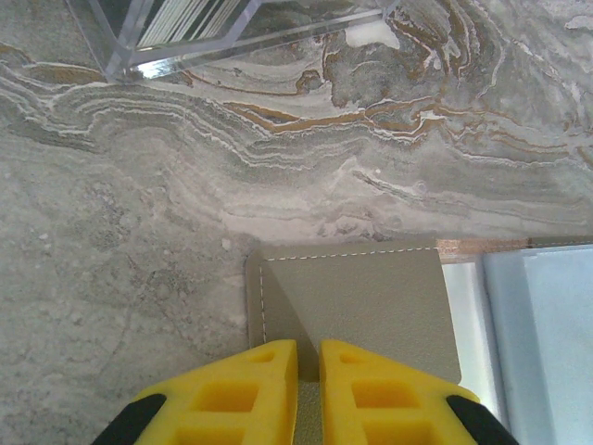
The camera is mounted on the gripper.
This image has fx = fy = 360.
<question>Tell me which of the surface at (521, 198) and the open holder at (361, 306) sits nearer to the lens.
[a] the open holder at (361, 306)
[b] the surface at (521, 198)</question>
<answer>a</answer>
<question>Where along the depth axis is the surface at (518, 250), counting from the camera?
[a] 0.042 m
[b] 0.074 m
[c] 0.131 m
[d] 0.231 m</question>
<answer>c</answer>
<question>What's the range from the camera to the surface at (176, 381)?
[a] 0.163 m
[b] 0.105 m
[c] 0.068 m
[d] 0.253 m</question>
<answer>c</answer>
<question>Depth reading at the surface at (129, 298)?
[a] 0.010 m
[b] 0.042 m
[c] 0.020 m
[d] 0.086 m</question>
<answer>d</answer>
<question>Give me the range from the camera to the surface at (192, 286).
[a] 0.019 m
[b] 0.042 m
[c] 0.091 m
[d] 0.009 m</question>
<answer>c</answer>
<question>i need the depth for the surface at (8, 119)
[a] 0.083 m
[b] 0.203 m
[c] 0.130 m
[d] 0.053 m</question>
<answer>a</answer>
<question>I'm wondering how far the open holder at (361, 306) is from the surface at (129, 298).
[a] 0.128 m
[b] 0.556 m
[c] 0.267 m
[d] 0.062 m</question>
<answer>d</answer>
